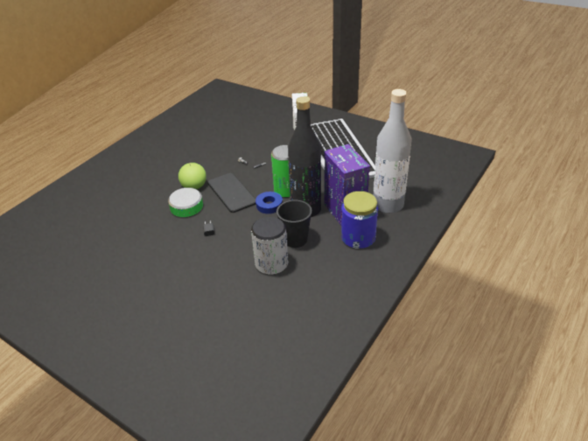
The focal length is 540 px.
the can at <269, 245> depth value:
3.7 feet
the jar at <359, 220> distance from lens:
3.9 feet
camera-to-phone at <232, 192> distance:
4.6 feet
